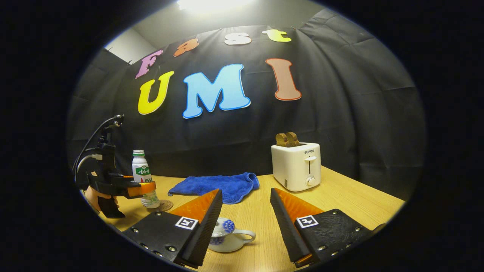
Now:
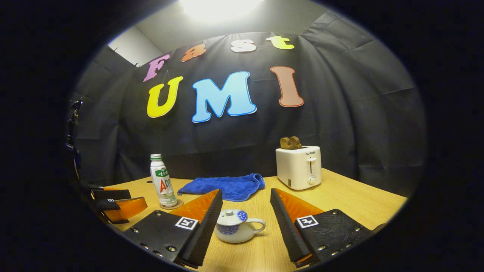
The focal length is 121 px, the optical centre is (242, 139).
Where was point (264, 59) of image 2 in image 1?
[259, 52]
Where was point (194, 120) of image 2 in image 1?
[185, 115]
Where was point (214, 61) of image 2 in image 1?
[207, 55]
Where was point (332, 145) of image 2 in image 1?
[331, 142]
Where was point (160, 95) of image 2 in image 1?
[150, 90]
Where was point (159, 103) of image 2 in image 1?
[150, 99]
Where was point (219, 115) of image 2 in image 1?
[211, 109]
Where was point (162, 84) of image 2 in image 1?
[153, 80]
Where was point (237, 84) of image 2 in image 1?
[230, 77]
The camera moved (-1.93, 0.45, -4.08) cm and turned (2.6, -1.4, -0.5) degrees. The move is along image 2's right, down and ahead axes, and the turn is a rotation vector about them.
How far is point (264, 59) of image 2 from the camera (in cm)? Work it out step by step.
In image 1: (259, 52)
Lens distortion: too large to triangulate
Estimated depth ≈ 66.1 cm
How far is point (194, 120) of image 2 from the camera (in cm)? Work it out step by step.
In image 1: (185, 115)
Lens distortion: too large to triangulate
Estimated depth ≈ 63.4 cm
